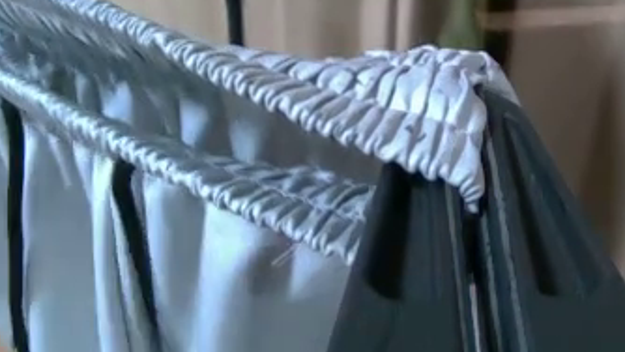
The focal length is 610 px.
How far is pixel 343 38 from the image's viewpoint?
0.84 m

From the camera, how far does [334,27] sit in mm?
823

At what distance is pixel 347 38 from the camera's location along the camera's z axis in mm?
838

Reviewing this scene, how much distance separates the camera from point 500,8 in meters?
0.71
